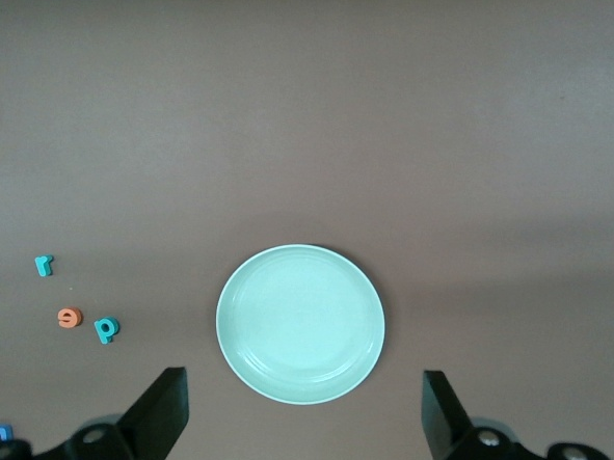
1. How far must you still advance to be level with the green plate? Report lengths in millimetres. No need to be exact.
318 mm
